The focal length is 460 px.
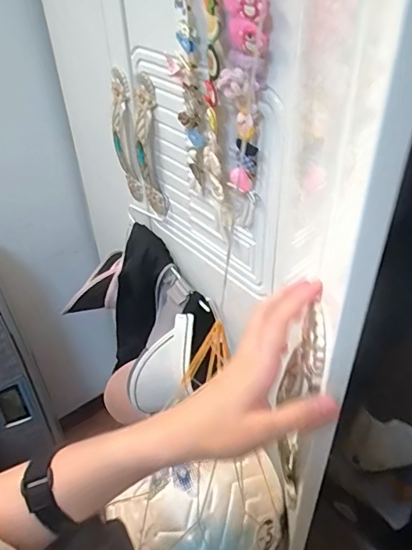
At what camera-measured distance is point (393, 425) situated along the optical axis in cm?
70.9

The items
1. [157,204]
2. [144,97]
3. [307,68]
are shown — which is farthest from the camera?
[157,204]

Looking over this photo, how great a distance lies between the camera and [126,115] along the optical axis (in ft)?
2.752

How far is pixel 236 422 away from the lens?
1.080ft

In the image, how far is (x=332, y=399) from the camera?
1.062 feet

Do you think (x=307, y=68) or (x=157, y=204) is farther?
(x=157, y=204)

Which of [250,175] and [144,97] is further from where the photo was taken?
[144,97]

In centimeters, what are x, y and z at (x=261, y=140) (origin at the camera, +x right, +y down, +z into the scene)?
(7.5, -18.1, 61.2)

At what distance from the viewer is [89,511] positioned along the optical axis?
367 millimetres

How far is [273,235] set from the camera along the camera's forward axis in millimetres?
720

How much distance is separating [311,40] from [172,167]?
0.366 meters

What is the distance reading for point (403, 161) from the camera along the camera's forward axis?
0.689 feet

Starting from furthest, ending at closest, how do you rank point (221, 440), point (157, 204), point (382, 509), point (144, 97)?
1. point (382, 509)
2. point (157, 204)
3. point (144, 97)
4. point (221, 440)

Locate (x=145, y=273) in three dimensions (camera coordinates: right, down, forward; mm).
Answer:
(-132, -4, 999)

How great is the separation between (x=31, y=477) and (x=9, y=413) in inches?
39.70

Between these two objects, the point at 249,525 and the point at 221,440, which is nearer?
the point at 221,440

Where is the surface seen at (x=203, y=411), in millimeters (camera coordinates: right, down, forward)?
(-2, 99, 341)

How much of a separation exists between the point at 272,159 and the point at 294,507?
421 mm

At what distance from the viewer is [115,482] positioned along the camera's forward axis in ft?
1.166

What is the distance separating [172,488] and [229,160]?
44.3 cm

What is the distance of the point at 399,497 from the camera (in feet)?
3.282

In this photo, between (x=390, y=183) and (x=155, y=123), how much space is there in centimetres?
64.4

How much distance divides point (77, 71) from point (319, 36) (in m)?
0.803
